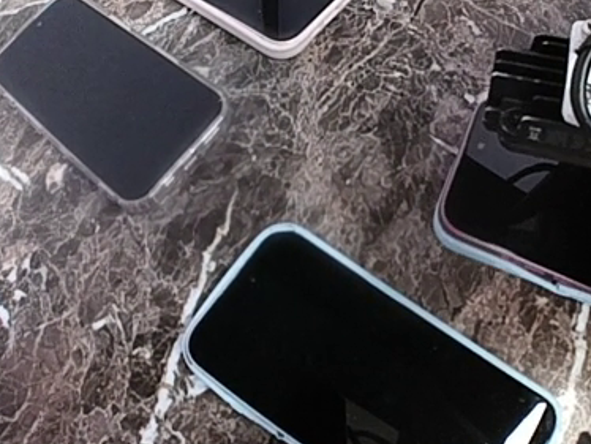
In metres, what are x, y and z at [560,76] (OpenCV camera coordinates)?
(0.081, -0.045, 0.150)

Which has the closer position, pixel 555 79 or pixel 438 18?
pixel 555 79

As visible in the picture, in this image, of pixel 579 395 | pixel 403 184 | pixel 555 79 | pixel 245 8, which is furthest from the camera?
pixel 245 8

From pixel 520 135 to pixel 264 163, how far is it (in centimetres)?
13.1

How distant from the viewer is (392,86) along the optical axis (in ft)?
0.864

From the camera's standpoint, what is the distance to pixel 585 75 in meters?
0.136

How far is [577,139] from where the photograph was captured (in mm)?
144

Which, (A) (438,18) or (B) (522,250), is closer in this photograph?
(B) (522,250)

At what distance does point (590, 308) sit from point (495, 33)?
0.509 feet

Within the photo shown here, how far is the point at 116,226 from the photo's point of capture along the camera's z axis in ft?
0.823

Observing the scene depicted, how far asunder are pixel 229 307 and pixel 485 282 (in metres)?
0.110

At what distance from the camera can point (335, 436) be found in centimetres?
20.0

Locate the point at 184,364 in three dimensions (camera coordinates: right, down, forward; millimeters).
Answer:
(-49, 61, 226)

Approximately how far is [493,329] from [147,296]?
15.3 centimetres

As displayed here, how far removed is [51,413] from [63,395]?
11 millimetres

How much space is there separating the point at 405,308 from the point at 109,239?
139mm

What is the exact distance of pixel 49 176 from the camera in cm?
26.4

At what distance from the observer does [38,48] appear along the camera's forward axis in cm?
28.1

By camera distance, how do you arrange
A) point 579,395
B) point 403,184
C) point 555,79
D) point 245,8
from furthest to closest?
point 245,8 → point 403,184 → point 579,395 → point 555,79

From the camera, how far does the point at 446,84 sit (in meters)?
0.261

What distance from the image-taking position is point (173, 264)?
0.242m

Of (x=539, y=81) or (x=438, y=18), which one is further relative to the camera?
(x=438, y=18)

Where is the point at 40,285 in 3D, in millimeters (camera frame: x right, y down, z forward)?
(-124, 31, 244)
